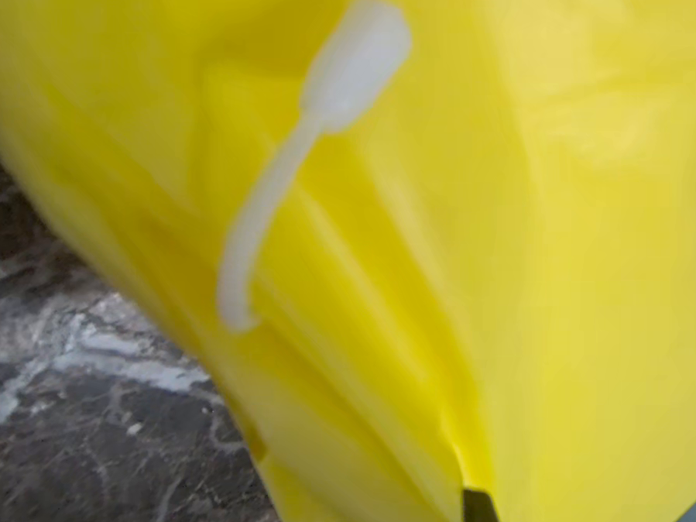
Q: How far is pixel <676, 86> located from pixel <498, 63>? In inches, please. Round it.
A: 2 inches.
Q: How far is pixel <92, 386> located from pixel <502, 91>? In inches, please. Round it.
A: 5 inches.
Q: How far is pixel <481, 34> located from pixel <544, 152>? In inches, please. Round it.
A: 1 inch.
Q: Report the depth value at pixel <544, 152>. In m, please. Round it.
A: 0.09 meters.
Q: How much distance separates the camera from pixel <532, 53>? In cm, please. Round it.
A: 8 centimeters.
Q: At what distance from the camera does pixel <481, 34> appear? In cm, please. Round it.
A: 7 centimeters.
